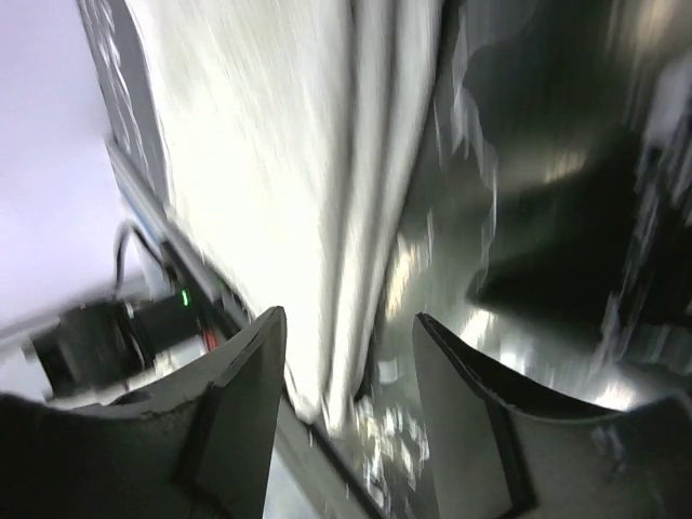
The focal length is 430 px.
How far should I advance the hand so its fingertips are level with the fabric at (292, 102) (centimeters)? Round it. About 9 cm
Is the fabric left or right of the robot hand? Left
